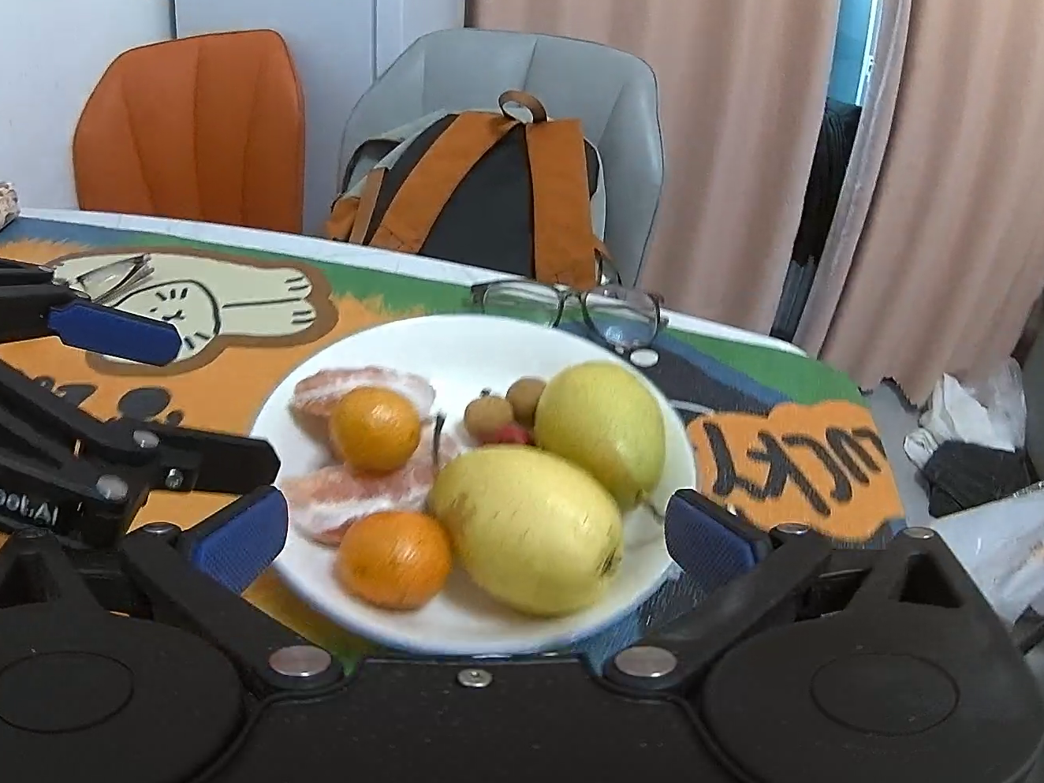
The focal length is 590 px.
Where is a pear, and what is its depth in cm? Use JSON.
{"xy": [534, 528], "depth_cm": 19.6}
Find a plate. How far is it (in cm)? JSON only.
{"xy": [467, 354], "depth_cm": 33.4}
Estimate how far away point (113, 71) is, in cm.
89.9
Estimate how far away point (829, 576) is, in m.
0.072
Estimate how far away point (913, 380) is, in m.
1.439
